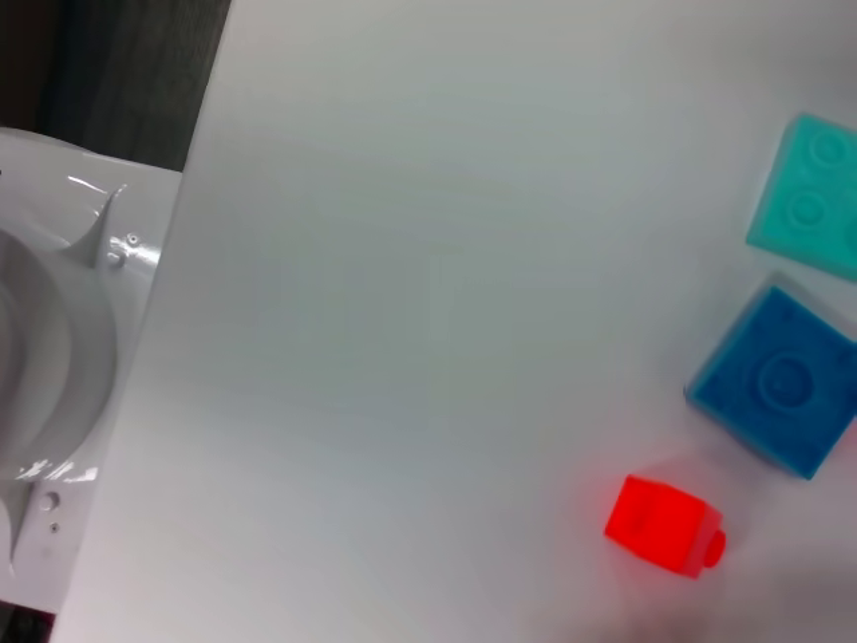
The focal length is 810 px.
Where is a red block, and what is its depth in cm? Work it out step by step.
Location: (663, 527)
Endpoints: (615, 504), (722, 552)
Apparent size = √((722 − 615)² + (552 − 504)²) = 117 px
Real size ≈ 2.5 cm
Depth = focal length × real size / apparent size = 810 × 2.5 / 117 = 17.3 cm
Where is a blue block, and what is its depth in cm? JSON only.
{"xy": [774, 395], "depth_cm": 18.5}
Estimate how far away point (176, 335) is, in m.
0.198
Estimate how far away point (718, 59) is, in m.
0.205
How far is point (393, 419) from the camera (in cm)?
19.5
